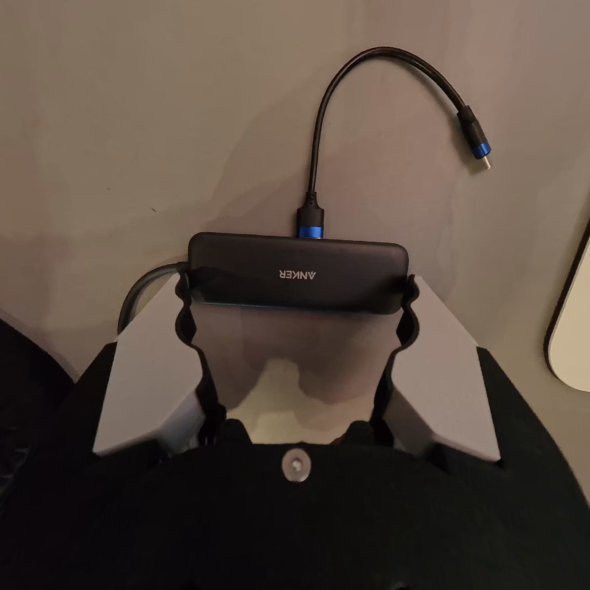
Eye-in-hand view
the depth at the surface at x=412, y=53, in cm?

Estimated at 12.6 centimeters.

Give the depth of the surface at x=395, y=242 relative to the camera. [cm]

That's 14.3 centimeters.

How far off is the surface at x=20, y=109 from the surface at x=57, y=96, in cm?

Straight line: 2.2 centimeters.

Camera distance of the surface at x=22, y=345, in cm?

Its depth is about 15.0 centimeters.

Find the distance between the surface at x=22, y=345 and the surface at x=107, y=270. [cm]

7.0 centimeters or so.

How far do you reckon the surface at x=412, y=53 is from the surface at x=19, y=206, in cm?

Straight line: 22.9 centimeters.

depth of the surface at x=107, y=270
[cm]

Roughly 14.8 centimeters from the viewpoint.

How far does the surface at x=20, y=109 lie from the point of view of this shot, in cm?

Estimated at 13.3 centimeters.

